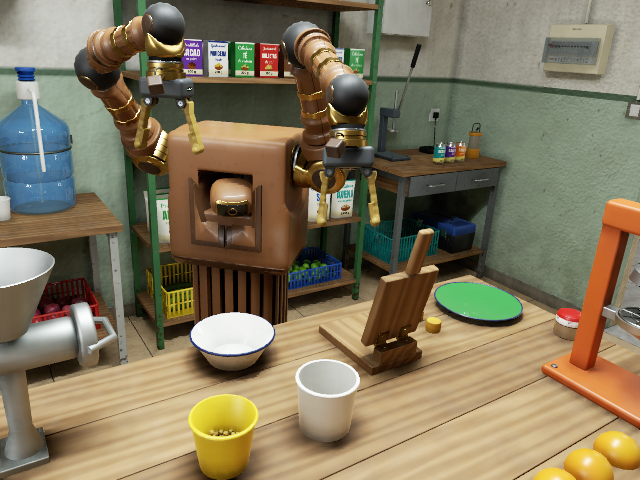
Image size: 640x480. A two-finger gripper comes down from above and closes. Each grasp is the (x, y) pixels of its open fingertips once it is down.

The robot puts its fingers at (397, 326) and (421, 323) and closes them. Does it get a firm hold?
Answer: No

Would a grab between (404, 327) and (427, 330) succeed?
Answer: No

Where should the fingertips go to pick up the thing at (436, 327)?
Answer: [[421, 326], [444, 330]]

